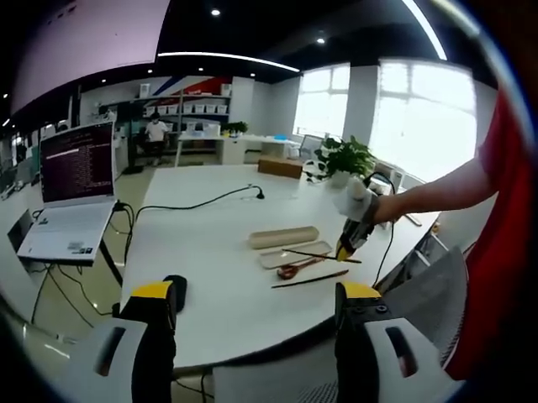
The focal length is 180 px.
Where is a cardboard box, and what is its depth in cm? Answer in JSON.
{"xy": [271, 165], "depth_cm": 120.8}
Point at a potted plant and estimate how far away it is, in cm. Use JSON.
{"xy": [342, 159], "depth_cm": 110.3}
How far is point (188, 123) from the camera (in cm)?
504.5
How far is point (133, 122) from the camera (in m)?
3.112
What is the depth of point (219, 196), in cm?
73.9
